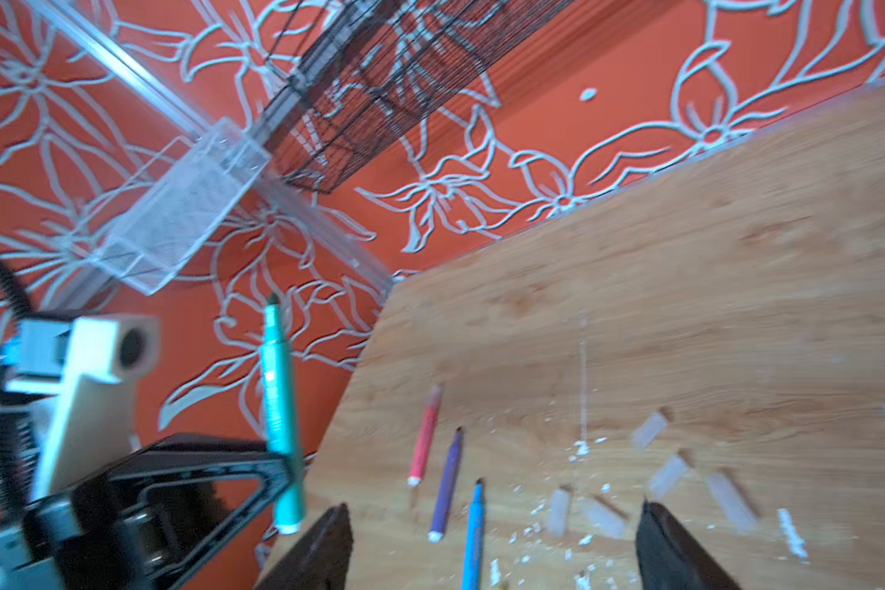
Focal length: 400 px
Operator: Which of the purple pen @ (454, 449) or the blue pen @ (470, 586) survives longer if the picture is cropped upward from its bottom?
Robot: The purple pen.
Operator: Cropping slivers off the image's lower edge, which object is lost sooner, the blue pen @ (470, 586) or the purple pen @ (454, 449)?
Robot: The blue pen.
